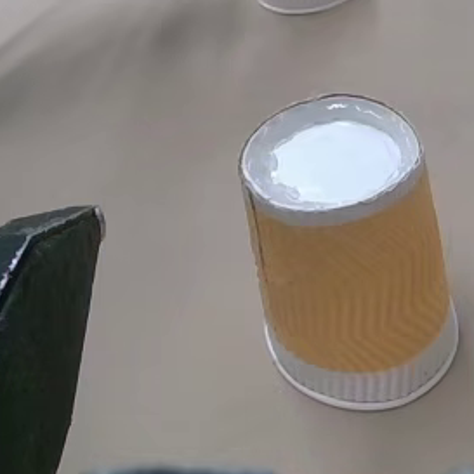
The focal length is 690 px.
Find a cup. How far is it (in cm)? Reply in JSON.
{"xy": [351, 259], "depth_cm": 19.2}
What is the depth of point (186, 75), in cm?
40.8
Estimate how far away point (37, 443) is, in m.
0.073
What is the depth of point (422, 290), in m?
0.207
